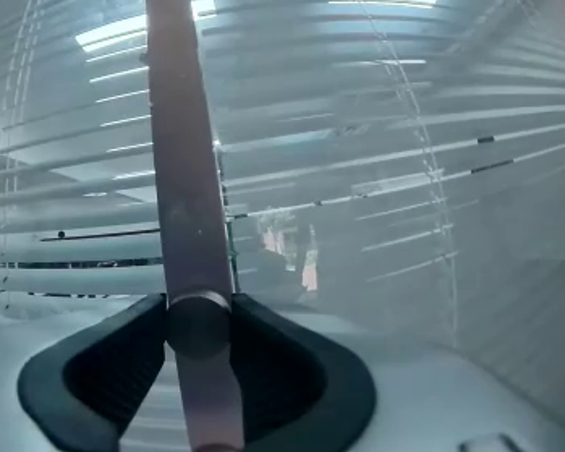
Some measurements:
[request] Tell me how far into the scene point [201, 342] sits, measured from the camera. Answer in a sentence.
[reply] The depth is 10.4 cm.
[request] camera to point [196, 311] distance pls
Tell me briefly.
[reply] Close to 10.1 cm.
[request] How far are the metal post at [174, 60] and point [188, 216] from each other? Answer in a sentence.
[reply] I get 8.2 cm.
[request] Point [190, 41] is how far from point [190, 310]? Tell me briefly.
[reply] ~13.5 cm
